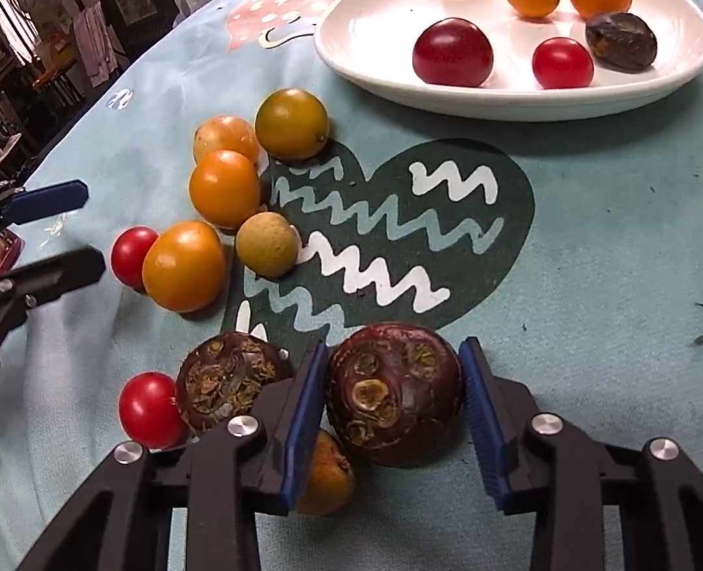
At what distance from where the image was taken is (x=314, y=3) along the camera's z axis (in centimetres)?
33.2

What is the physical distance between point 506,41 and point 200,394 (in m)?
0.248

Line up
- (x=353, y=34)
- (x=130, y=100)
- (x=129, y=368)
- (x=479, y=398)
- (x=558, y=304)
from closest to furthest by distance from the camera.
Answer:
(x=479, y=398) → (x=558, y=304) → (x=129, y=368) → (x=353, y=34) → (x=130, y=100)

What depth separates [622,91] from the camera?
11.5 centimetres

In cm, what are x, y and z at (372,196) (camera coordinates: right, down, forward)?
(0.9, -3.9, 17.5)

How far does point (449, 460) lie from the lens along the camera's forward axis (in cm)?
11.2

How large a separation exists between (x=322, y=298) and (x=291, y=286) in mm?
15

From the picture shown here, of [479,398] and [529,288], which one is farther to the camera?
[529,288]

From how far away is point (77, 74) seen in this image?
2.020m

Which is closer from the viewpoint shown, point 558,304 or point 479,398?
point 479,398

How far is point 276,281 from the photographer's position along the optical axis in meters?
0.168

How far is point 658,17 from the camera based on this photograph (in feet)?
0.530

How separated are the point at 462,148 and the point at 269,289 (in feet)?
0.347

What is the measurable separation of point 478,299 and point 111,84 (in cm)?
205.2

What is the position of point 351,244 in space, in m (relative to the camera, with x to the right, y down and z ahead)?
(0.000, -0.017, 0.166)

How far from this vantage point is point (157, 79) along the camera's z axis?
35.1cm

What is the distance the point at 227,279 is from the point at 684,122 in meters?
0.238

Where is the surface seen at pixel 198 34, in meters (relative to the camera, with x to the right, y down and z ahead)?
(-0.186, -0.280, 0.374)

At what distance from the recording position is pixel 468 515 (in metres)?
0.100

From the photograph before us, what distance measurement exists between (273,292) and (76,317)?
0.143 m

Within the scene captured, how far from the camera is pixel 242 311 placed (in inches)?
6.52

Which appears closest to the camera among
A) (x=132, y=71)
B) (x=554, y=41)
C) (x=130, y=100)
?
(x=554, y=41)

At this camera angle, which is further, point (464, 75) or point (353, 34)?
point (353, 34)
